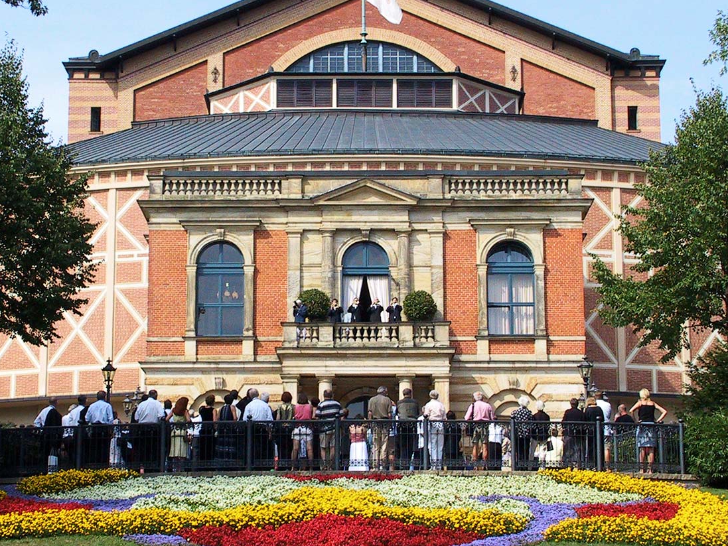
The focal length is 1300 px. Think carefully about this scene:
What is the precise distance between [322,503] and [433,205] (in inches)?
669

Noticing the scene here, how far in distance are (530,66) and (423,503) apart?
136ft

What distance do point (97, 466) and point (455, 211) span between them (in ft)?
49.2

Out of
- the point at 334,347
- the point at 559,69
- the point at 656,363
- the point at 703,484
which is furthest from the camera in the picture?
the point at 559,69

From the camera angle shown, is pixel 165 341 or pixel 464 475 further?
pixel 165 341

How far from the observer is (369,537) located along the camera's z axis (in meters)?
19.6

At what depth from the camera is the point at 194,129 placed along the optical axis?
175ft

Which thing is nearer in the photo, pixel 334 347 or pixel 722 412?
pixel 722 412

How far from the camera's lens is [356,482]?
24.2 meters

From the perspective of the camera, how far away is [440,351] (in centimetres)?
3526

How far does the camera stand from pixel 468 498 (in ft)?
74.3

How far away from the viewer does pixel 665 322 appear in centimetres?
3721

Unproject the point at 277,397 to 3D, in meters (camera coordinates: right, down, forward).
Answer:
(-2.39, 3.45, 36.01)

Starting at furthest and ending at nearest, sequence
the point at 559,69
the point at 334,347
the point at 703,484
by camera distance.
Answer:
the point at 559,69 → the point at 334,347 → the point at 703,484

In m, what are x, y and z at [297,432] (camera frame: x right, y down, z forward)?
(-1.33, 3.20, 26.03)

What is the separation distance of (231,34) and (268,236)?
25.8m

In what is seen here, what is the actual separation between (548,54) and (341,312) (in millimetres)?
28253

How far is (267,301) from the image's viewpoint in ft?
122

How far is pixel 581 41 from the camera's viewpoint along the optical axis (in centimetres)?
5956

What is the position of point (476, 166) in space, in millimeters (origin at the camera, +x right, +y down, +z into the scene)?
(3970, -3782, 46096)

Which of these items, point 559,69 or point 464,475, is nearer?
point 464,475

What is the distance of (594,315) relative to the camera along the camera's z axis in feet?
154

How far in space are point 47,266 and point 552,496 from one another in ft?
51.8
